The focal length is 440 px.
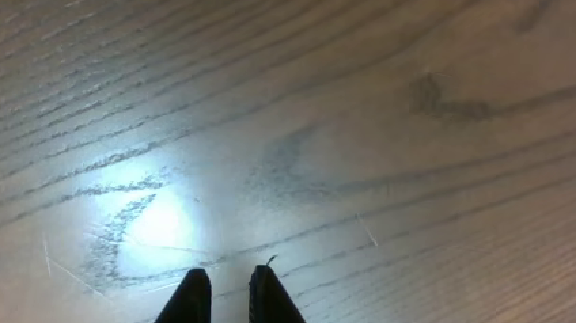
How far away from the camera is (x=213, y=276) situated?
218mm

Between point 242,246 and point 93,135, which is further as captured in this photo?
point 242,246

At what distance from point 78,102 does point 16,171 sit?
0.041 meters

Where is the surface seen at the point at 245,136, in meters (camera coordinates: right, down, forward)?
(-0.019, -0.011, 0.191)

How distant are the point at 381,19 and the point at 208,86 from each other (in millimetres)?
76

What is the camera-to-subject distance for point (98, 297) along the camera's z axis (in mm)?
207

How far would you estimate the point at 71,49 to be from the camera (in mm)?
157

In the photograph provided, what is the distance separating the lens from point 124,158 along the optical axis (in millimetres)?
181

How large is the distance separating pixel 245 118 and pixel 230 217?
0.049 m

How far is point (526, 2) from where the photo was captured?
19.8 cm

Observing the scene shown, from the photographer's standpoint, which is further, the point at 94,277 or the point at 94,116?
the point at 94,277

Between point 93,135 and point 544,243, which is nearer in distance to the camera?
point 93,135

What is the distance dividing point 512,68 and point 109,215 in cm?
19.3

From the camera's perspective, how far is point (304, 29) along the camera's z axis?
0.178 m

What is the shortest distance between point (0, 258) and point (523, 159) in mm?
254

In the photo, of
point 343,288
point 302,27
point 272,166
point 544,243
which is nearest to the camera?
point 302,27

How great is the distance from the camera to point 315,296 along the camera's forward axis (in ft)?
0.786

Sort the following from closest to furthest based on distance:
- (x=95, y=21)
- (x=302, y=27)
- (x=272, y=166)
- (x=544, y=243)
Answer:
(x=95, y=21) → (x=302, y=27) → (x=272, y=166) → (x=544, y=243)

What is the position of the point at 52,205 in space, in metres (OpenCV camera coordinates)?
(-0.103, 0.019, 0.181)

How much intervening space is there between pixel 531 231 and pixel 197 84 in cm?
19.8

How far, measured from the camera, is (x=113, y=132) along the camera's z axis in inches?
6.88

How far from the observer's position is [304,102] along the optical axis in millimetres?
191

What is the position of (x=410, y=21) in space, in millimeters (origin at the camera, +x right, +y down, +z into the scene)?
(50, -59, 188)
